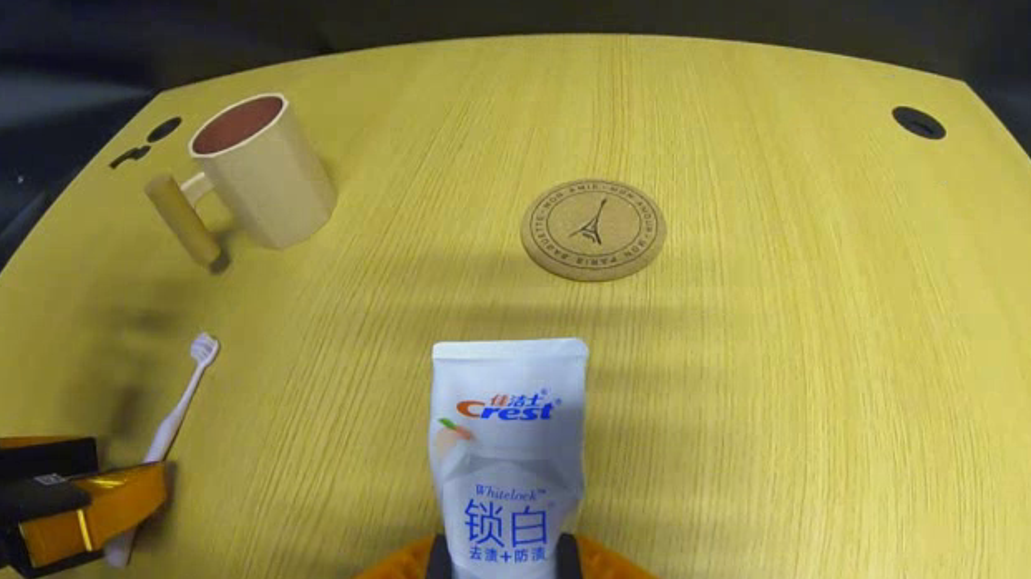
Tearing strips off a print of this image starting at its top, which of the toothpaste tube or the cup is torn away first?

The cup

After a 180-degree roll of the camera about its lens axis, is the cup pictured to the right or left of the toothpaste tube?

Right

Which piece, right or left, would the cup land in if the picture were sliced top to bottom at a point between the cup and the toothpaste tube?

Left

